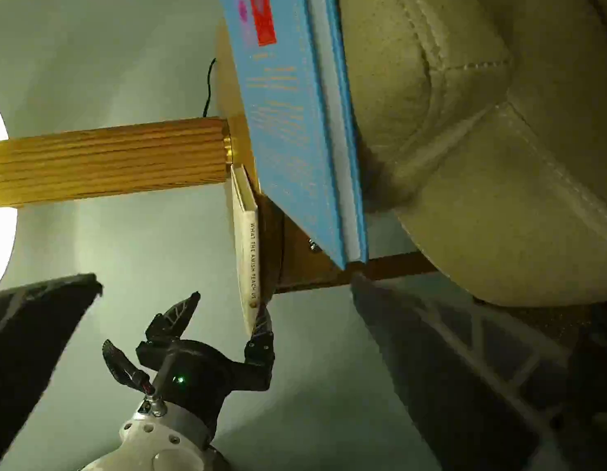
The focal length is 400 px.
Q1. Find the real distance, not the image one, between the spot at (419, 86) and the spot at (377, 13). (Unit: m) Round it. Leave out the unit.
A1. 0.04

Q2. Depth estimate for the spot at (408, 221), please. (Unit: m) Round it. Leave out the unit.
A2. 0.27

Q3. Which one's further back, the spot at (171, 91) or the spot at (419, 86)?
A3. spot at (171, 91)

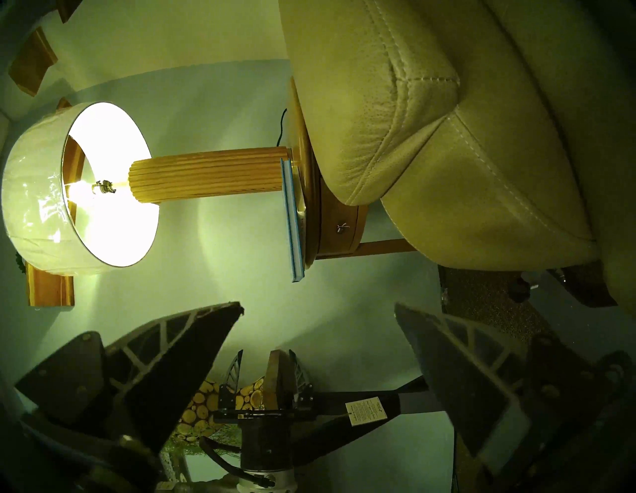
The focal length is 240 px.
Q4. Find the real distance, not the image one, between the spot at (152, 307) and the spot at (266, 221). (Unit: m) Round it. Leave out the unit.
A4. 0.56

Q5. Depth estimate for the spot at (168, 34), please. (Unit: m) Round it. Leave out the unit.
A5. 0.88

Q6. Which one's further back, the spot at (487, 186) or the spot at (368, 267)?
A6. spot at (368, 267)

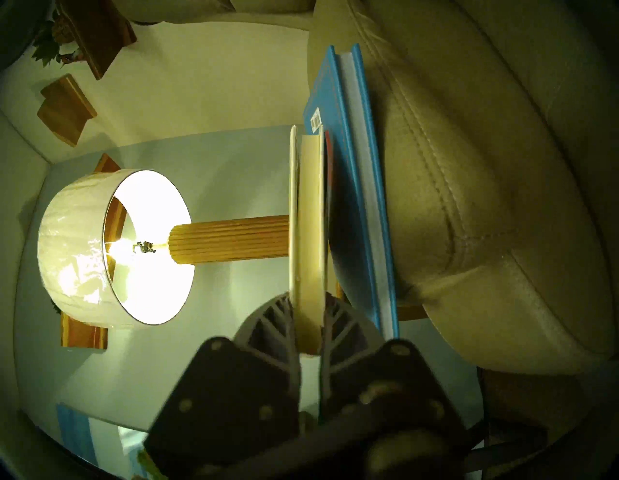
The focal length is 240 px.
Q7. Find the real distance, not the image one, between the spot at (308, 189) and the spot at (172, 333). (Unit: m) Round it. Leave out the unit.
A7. 1.05

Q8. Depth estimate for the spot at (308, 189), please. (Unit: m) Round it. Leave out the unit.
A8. 0.13

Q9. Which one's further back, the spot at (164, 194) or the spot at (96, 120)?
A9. spot at (96, 120)

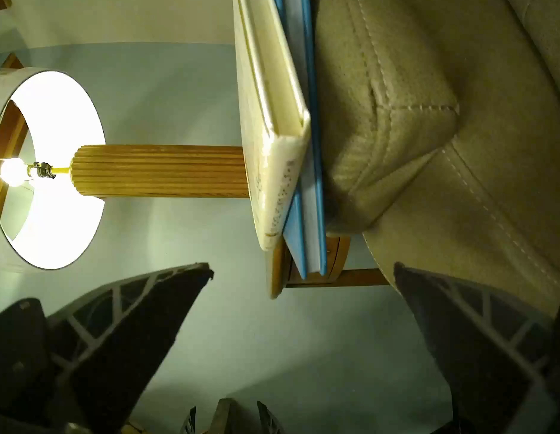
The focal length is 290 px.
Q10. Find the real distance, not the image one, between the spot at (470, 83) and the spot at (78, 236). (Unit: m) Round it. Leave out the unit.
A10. 0.92

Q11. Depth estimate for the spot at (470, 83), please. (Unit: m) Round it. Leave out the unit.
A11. 0.13

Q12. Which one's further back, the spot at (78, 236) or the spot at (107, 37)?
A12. spot at (107, 37)

